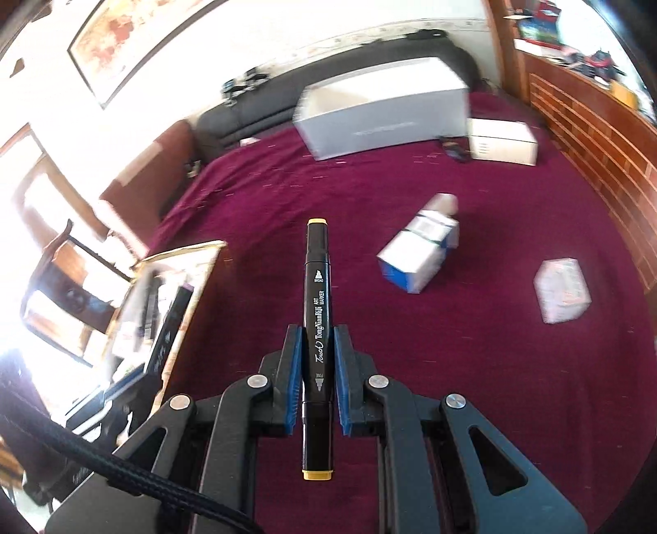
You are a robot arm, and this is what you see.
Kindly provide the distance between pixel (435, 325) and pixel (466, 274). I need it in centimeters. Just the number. 6.3
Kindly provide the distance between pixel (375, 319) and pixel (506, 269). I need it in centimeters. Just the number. 14.4
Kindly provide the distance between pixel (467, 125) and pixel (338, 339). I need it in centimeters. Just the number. 41.5
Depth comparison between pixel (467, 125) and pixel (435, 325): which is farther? pixel (467, 125)
